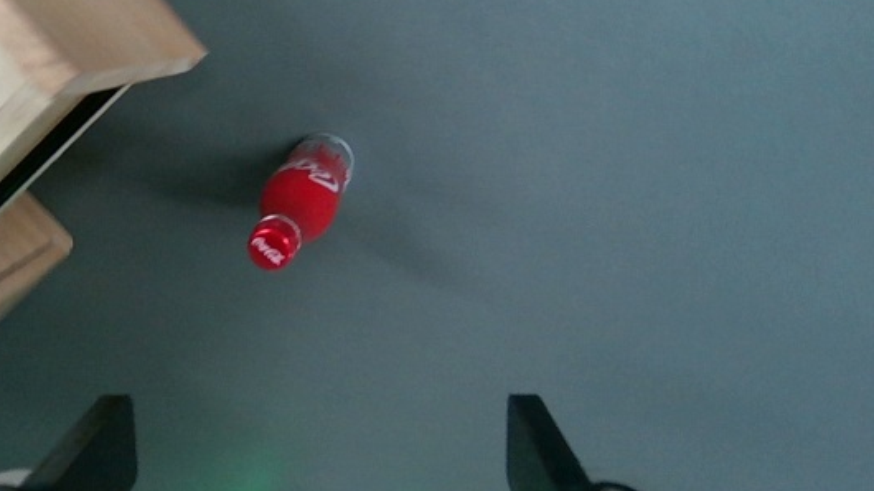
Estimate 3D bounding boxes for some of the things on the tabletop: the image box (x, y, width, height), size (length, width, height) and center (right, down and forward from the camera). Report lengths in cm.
1. red coca-cola bottle: [249, 133, 104, 137]; [5.1, 4.2, 18.4]; [-9.1, -4.3, 44.7] cm

